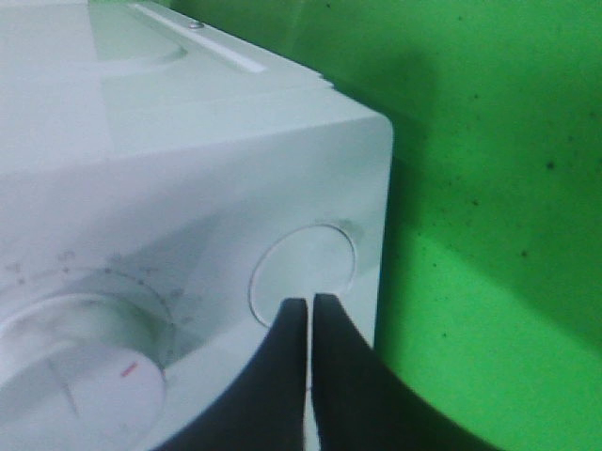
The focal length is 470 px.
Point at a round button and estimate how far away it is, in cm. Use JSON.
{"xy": [304, 262], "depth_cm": 13.3}
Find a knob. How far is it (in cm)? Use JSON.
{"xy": [75, 371], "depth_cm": 9.5}
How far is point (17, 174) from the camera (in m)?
0.092
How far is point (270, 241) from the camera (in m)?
0.125
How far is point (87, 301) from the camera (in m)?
0.103
